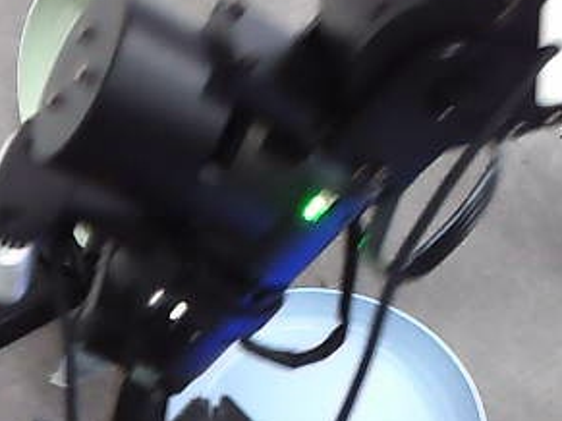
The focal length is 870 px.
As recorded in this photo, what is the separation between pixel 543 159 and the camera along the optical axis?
741mm

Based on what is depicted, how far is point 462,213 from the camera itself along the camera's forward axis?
0.43 m

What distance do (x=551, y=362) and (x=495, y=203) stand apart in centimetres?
15.1

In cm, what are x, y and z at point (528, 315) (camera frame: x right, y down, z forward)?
(17.1, 7.4, 62.6)

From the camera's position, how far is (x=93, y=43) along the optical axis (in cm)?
27.5

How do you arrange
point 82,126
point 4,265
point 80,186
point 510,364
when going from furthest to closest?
point 510,364, point 4,265, point 80,186, point 82,126

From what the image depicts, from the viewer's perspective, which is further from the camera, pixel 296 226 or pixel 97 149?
pixel 296 226

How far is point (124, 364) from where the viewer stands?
13.18 inches

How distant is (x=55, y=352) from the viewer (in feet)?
1.92

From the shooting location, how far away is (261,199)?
28.9cm

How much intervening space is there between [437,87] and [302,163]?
0.05 m

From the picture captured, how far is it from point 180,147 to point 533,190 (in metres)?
0.50

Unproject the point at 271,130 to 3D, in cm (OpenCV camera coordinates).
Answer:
(-0.3, -2.5, 27.9)

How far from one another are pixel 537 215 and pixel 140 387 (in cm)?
44.1

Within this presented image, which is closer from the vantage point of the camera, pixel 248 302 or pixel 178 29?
pixel 178 29

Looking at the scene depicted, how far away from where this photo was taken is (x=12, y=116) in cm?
75.3

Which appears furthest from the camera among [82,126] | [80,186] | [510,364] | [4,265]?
[510,364]

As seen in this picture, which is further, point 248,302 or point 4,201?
point 248,302

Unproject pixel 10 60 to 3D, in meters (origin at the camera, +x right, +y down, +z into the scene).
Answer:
(-0.253, -0.140, 0.811)

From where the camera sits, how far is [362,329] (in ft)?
1.96

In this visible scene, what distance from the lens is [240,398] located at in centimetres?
55.8

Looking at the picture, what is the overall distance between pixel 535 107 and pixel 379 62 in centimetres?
7.1

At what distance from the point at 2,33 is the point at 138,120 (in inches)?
25.11
